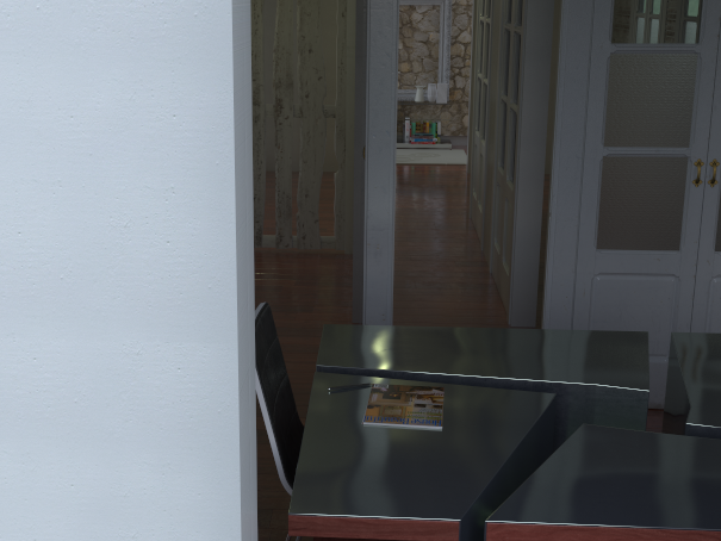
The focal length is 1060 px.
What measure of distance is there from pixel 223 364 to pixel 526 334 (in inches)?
84.0

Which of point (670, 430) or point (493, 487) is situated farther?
point (670, 430)

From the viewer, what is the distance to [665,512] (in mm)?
2496

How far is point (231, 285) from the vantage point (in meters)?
1.76

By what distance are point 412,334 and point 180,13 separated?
2239 mm

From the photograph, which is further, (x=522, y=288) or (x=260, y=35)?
(x=260, y=35)

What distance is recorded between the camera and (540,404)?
313 centimetres

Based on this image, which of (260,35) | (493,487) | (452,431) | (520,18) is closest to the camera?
(493,487)

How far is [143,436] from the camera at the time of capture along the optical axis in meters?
1.83

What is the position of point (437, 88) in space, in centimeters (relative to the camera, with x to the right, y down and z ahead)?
(90, -213, 1245)

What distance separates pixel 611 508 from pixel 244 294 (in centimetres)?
128

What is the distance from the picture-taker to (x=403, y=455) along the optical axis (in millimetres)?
2765

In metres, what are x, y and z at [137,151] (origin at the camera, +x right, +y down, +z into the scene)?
(-0.36, -0.19, 1.71)

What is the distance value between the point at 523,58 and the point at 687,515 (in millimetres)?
3604

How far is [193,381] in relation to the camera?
1806 mm

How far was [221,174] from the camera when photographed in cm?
171

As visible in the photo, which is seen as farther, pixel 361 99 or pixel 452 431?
pixel 361 99

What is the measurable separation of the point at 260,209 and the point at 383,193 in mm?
3075

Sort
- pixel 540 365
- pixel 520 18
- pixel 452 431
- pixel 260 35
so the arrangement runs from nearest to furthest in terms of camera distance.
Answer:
pixel 452 431 → pixel 540 365 → pixel 520 18 → pixel 260 35

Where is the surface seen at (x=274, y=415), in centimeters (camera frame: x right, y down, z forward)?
(-24, 41, 294)

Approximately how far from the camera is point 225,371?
1799mm

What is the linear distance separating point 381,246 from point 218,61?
9.98 ft

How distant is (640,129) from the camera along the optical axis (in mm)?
4553
